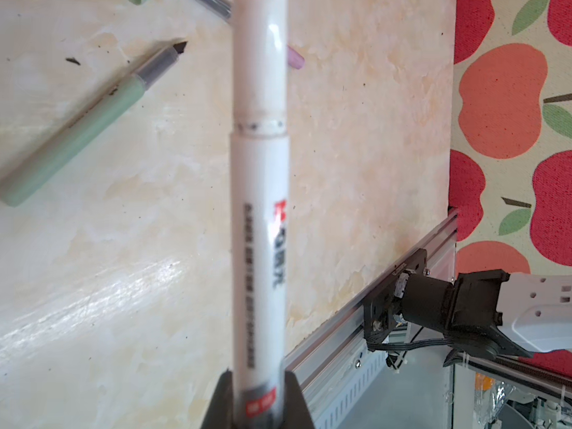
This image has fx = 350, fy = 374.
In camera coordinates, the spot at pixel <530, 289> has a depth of 38.3 centimetres.
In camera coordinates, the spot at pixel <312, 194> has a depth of 32.7 centimetres.
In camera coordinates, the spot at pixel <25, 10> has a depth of 13.5 centimetres.
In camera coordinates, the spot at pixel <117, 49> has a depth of 16.9 centimetres.
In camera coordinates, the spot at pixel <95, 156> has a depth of 16.8 centimetres.
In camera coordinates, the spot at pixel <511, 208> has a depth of 69.1 centimetres.
